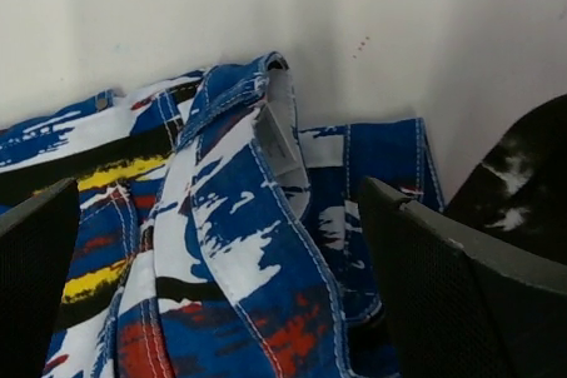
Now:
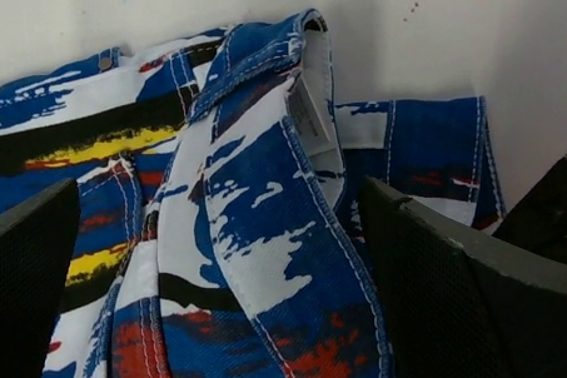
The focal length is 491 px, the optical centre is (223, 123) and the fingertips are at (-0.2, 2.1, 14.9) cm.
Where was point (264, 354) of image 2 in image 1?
[246, 335]
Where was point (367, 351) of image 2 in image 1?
[325, 320]
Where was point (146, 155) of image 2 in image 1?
[140, 181]
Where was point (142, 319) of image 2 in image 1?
[143, 318]
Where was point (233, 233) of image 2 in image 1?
[216, 235]
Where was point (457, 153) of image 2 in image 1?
[403, 166]
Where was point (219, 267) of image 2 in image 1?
[206, 264]
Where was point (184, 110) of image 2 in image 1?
[171, 141]
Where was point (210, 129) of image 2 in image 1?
[194, 154]
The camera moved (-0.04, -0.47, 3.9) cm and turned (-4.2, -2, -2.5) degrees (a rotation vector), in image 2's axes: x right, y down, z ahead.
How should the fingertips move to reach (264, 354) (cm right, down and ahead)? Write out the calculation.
In image 1: (246, 335)
Lens distortion: small
With the camera's turn undone = (246, 335) rotated by (4.2, 2, 2.5) degrees = (254, 295)
Shift in y = 295 - 354 = -59 px
Pixels from centre = 295 - 123 = 172 px
Depth = (focal length * move down - pixels from centre * move ahead) / shift = (491 * (-0.47) - 172 * 3.9) / (-59) = (-230.77 - 670.8) / (-59) = -901.57 / (-59) = 15.3 cm
Right of the camera = (x - centre x) * depth / focal length = (264 - 223) * 15.3 / 491 = 1.3 cm
Down from the camera = (y - centre y) * depth / focal length = (354 - 123) * 15.3 / 491 = 7.2 cm
From the fingertips = (right, down, depth) - fingertips = (1.3, 7.2, 15.3) - (-0.2, 2.1, 14.9) = (1.5, 5.1, 0.4) cm
Between the fingers? no
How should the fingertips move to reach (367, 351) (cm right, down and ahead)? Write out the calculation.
In image 1: (325, 320)
Lens distortion: small
With the camera's turn undone = (325, 320) rotated by (4.2, 2, 2.5) degrees = (332, 285)
Shift in y = 285 - 351 = -66 px
Pixels from centre = 285 - 123 = 162 px
Depth = (focal length * move down - pixels from centre * move ahead) / shift = (491 * (-0.47) - 162 * 3.9) / (-66) = (-230.77 - 631.8) / (-66) = -862.57 / (-66) = 13.1 cm
Right of the camera = (x - centre x) * depth / focal length = (367 - 223) * 13.1 / 491 = 3.8 cm
Down from the camera = (y - centre y) * depth / focal length = (351 - 123) * 13.1 / 491 = 6.1 cm
From the fingertips = (right, down, depth) - fingertips = (3.8, 6.1, 13.1) - (-0.2, 2.1, 14.9) = (4.0, 4.0, -1.8) cm
Between the fingers? maybe
